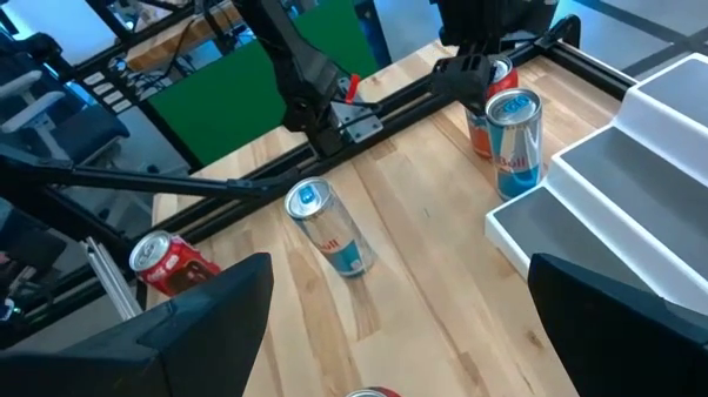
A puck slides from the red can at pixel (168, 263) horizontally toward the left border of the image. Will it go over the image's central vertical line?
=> no
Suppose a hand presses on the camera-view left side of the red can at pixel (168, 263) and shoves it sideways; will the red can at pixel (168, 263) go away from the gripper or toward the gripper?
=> toward the gripper
